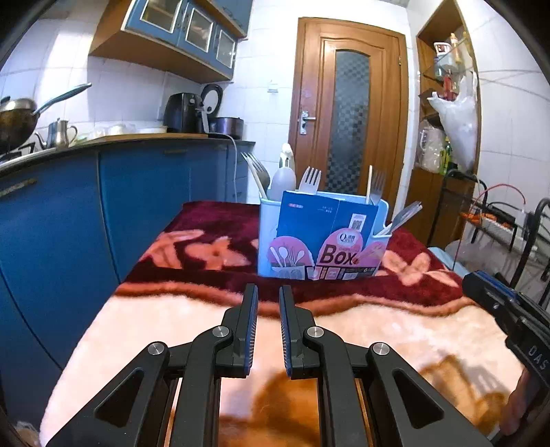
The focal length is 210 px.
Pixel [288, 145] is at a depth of 28.4 cm.
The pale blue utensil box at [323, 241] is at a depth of 24.9 cm.
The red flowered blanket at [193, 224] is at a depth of 41.8 cm.
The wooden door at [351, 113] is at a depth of 125.3 cm.
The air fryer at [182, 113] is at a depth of 97.0 cm.
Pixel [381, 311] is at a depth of 21.7 cm.
